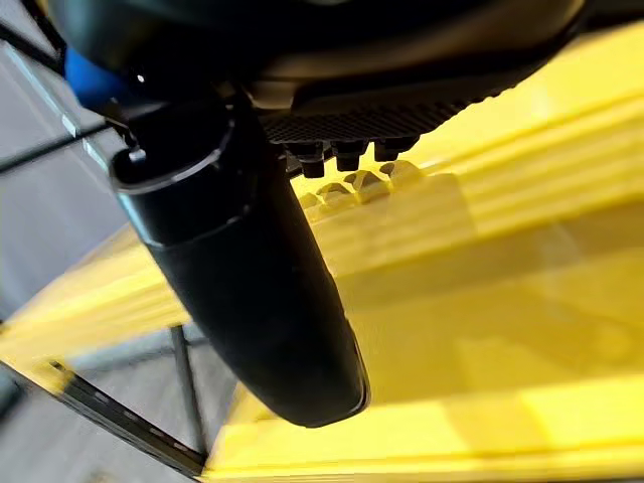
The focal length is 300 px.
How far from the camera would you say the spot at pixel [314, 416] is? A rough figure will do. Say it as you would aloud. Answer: nine centimetres
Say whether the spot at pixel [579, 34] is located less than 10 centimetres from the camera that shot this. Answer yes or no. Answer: no
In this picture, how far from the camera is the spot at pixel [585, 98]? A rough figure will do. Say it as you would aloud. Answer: thirteen centimetres
